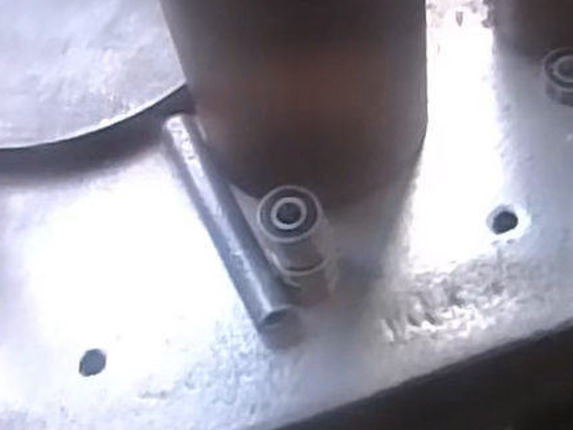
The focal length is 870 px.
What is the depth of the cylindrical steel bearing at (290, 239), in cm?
43.9
